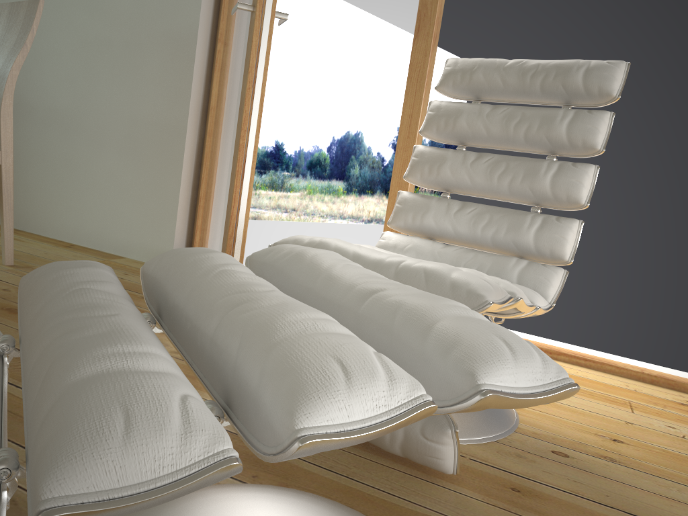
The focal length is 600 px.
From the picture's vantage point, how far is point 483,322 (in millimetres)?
582

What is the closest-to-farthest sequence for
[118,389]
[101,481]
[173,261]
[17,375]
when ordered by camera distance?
[101,481]
[118,389]
[173,261]
[17,375]

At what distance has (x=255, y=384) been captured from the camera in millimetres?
484

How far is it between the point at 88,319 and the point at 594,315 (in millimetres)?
1909

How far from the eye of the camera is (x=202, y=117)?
2.69 m

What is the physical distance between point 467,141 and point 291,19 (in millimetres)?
19068

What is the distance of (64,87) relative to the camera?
2.92 m

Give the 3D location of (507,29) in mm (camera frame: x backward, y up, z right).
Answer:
(-2165, 767, 595)

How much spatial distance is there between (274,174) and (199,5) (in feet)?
58.2

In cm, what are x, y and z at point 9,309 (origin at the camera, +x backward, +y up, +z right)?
(-178, -21, -100)

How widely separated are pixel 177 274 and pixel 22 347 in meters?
0.19

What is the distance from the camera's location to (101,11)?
9.17 feet

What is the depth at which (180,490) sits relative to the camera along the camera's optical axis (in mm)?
373

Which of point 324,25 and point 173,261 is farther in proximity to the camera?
point 324,25

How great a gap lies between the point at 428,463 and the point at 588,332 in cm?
120

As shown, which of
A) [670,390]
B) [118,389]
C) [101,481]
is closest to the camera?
[101,481]

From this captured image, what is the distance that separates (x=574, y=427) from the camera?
1.51 metres

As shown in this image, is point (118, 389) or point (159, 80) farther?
point (159, 80)

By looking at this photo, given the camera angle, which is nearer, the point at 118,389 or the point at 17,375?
the point at 118,389

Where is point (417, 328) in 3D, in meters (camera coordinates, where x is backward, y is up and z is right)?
(-0.59, -0.09, 0.07)

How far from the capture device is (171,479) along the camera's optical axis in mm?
371

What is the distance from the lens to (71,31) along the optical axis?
9.46ft

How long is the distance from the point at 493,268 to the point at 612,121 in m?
0.52
